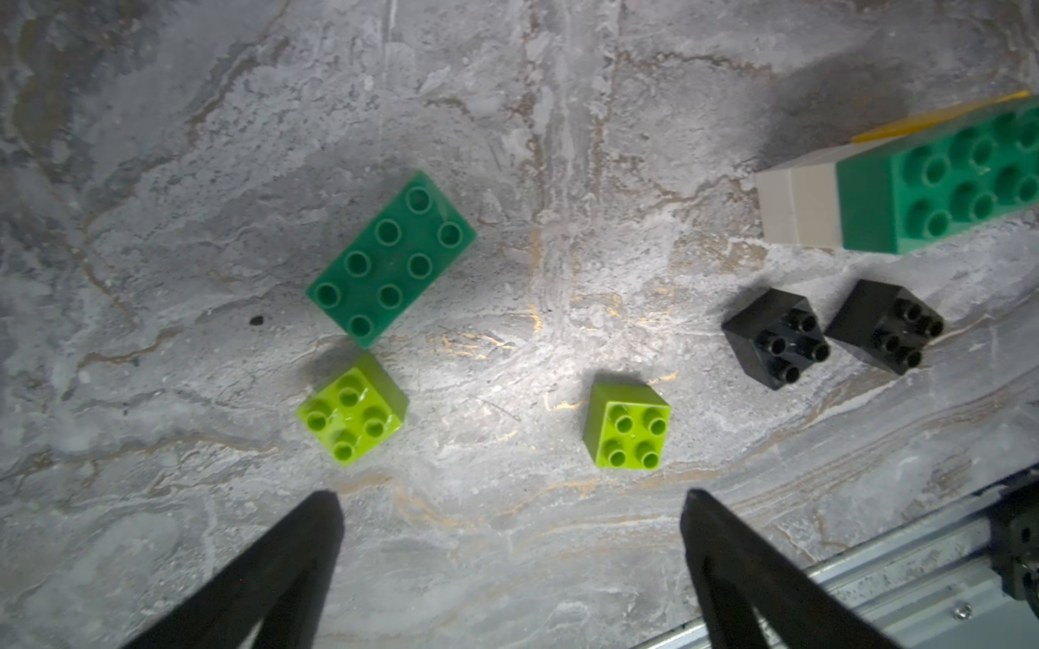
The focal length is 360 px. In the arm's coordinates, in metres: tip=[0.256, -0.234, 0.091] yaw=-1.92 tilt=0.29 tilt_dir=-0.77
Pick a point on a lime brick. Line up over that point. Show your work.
Lime brick: pixel (355, 413)
Where the gripper would land: (492, 384)
Gap right in the image ~ -0.058 m
Gap up in the image ~ -0.001 m
Image right, in the arm's axes = (cos(yaw), sin(yaw)) = (cos(-1.92), sin(-1.92)) = (-0.342, -0.940)
Image up, in the arm's axes = (-sin(yaw), cos(yaw)) = (0.940, -0.342)
Move = gap right * image right + gap up * image up = -0.058 * (-0.342, -0.940) + (-0.001) * (0.940, -0.342) = (0.019, 0.055) m
Goal = tip + move = (0.256, -0.234) + (0.019, 0.055) = (0.275, -0.179) m
Distance to move = sqrt(0.019**2 + 0.055**2) = 0.058 m
Lined up before moving (within 0.02 m)? 0.058 >= 0.02, so no
